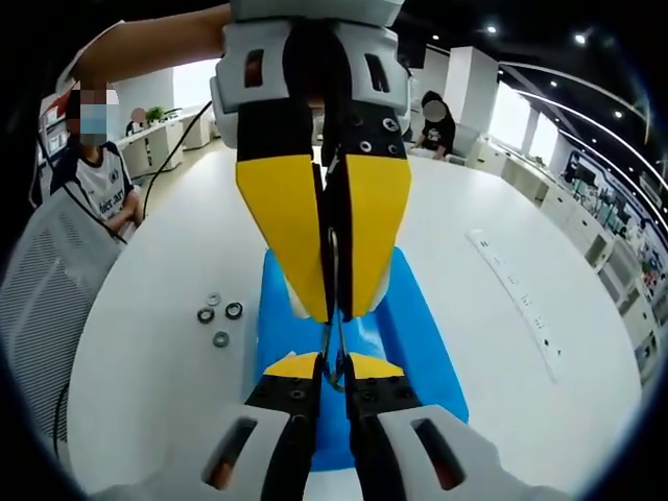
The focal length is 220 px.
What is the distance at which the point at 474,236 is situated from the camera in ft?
1.096

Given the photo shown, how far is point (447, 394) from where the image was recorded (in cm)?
10.7

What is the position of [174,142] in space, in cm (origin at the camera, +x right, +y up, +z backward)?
(-236.2, 165.3, -227.8)

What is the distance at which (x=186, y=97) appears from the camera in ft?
8.939

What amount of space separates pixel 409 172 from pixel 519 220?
59.5 centimetres

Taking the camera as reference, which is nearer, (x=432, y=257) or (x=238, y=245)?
(x=238, y=245)

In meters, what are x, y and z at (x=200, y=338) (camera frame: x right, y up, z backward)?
(-0.122, -0.075, -0.162)

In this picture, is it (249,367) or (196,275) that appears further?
(196,275)

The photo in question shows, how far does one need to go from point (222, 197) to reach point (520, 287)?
518mm

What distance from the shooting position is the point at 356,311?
6.4 centimetres

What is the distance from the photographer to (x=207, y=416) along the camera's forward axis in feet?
0.369

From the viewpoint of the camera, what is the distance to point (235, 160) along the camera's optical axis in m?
0.508

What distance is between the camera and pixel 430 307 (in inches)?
8.57

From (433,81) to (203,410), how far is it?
475.9 cm

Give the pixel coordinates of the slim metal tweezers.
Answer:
(340, 340)

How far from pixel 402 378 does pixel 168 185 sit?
2971 millimetres

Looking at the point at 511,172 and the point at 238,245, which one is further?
the point at 511,172

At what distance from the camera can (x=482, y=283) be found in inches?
9.86
